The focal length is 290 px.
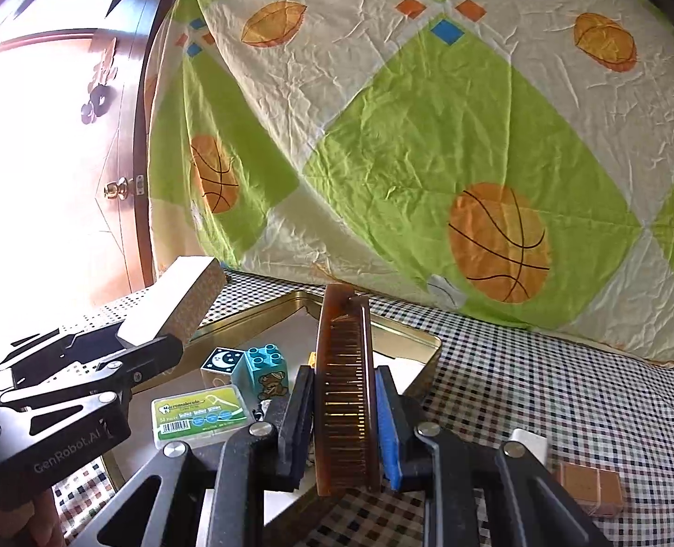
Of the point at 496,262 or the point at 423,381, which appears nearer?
the point at 423,381

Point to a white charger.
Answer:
(530, 441)

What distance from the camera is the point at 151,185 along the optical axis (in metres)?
0.559

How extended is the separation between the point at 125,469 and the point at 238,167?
1.614 ft

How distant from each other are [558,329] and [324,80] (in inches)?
20.30

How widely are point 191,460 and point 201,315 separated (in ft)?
0.376

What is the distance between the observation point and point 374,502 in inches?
5.70

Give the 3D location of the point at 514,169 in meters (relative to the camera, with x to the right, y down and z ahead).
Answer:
(0.225, -0.140, 0.302)

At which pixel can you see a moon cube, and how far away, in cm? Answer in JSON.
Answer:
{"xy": [219, 361], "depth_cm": 23.1}

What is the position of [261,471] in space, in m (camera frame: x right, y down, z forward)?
(-0.020, 0.051, 0.060)

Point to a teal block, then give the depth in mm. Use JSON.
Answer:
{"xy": [266, 368], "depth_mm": 222}

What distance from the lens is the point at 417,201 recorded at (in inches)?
14.67

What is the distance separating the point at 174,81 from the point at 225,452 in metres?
0.751

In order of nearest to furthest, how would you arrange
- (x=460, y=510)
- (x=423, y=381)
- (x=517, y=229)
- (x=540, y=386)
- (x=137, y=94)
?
(x=460, y=510)
(x=423, y=381)
(x=540, y=386)
(x=517, y=229)
(x=137, y=94)

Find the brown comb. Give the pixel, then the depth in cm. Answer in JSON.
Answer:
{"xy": [345, 389], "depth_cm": 10.6}

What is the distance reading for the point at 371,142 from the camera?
0.375 m

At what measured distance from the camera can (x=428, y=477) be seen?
0.057m

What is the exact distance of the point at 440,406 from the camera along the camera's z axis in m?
0.239

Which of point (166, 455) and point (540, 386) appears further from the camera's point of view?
point (540, 386)

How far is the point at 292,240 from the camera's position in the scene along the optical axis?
49.5 centimetres

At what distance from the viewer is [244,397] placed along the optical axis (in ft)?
0.748
